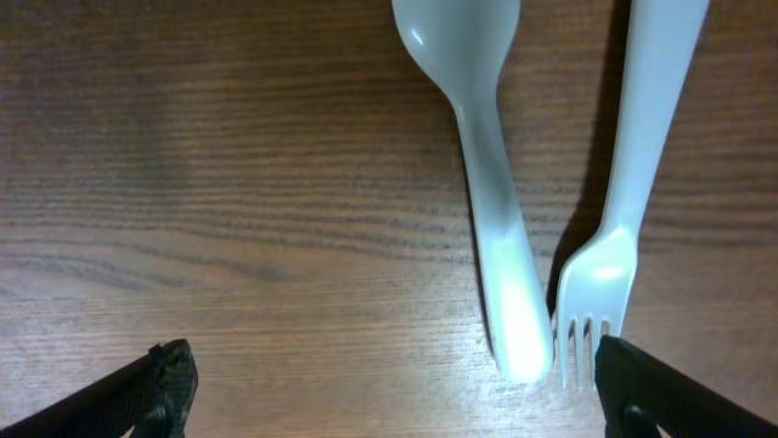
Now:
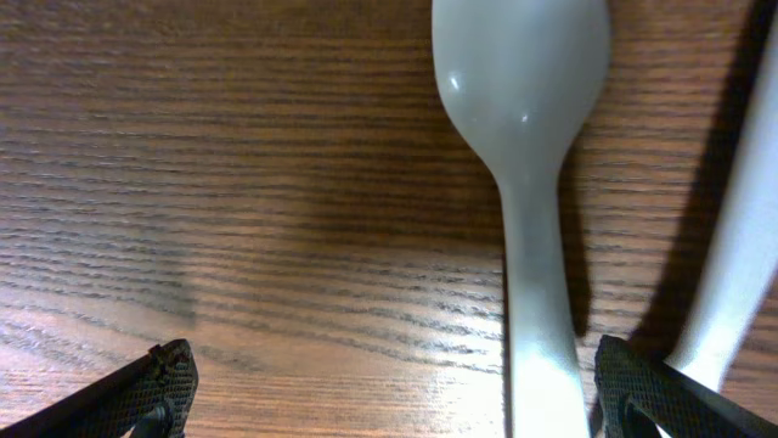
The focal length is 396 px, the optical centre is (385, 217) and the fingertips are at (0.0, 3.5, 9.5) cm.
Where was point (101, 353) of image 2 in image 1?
[155, 277]
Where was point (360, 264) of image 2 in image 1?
[354, 181]
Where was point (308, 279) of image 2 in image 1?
[314, 197]
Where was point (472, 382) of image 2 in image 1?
[451, 273]
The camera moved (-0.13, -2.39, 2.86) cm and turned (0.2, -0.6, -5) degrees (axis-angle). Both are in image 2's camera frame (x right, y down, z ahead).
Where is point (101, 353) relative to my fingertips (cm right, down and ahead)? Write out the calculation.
Same point in image 1: (155, 277)
Lens distortion: small
With the camera's turn undone = (155, 277) rotated by (-0.2, 0.6, 5) degrees = (156, 258)
Shift in y = 258 − 353 = -95 px
Pixels from centre = 258 − 217 = 41 px
Depth = (focal length × move down − pixels from centre × move ahead) / shift = (396 × (-2.39) − 41 × 2.86) / (-95) = (-946.44 − 117.26) / (-95) = -1063.7 / (-95) = 11.2 cm
Right of the camera = (x − centre x) × depth / focal length = (101 − 385) × 11.2 / 396 = -8.0 cm
Down from the camera = (y − centre y) × depth / focal length = (353 − 217) × 11.2 / 396 = 3.8 cm
Offset = (right, down, depth) − fingertips = (-8.0, 3.8, 11.2) − (0.0, 3.5, 9.5) = (-8.0, 0.3, 1.7) cm
Is that point where the fingertips would close? no
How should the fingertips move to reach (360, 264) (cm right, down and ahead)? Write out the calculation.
Same point in image 1: (354, 181)
Lens distortion: small
With the camera's turn undone = (354, 181) rotated by (-0.2, 0.6, 5) degrees = (361, 180)
Shift in y = 180 − 264 = -84 px
Pixels from centre = 180 − 217 = -37 px
Depth = (focal length × move down − pixels from centre × move ahead) / shift = (396 × (-2.39) − (-37) × 2.86) / (-84) = (-946.44 − (-105.82)) / (-84) = -840.62 / (-84) = 10.0 cm
Right of the camera = (x − centre x) × depth / focal length = (360 − 385) × 10.0 / 396 = -0.6 cm
Down from the camera = (y − centre y) × depth / focal length = (264 − 217) × 10.0 / 396 = 1.2 cm
Offset = (right, down, depth) − fingertips = (-0.6, 1.2, 10.0) − (0.0, 3.5, 9.5) = (-0.6, -2.3, 0.5) cm
Is that point where the fingertips would close? no
